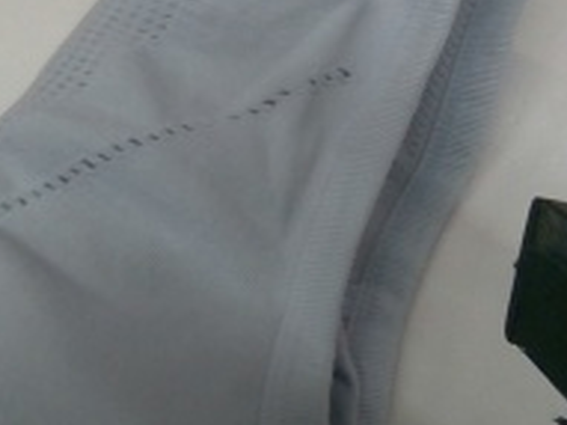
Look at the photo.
Which is nearer to the camera, would you say: point x=565, y=251 or point x=57, y=396?
point x=565, y=251

Give me the direct distance from point x=238, y=343 to point x=209, y=215.
~34 mm

Estimate the camera's range to point x=238, y=343.
~161 mm

How far is point x=209, y=215 from where the picture was taken?
~171 mm

Which is farther from the spot the photo was taken from, point x=280, y=176 or point x=28, y=63?
point x=28, y=63

What's the camera's distance to point x=280, y=265?
~169 mm

How far apart, point to point, are point x=280, y=265 and point x=565, y=251?
~87 mm

